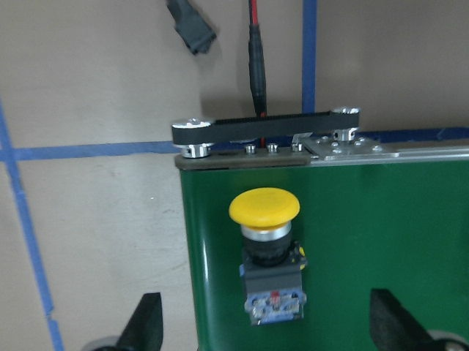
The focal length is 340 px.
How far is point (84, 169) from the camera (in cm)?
27.5
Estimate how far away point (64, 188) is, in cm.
28.0
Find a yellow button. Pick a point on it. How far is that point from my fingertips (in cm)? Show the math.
Where the fingertips would meet: at (262, 298), depth ≈ 16.0 cm
Yellow button: at (264, 208), depth ≈ 19.3 cm
Ahead = object depth - fingertip depth = 19.3 - 16.0 = 3.3 cm
Right of the fingertips ≈ 0.4 cm
Down from the fingertips ≈ -3.9 cm
Total distance = √(ahead² + right² + down²) = √(3.3² + 0.4² + (-3.9)²) = 5.1 cm
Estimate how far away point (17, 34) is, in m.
0.243
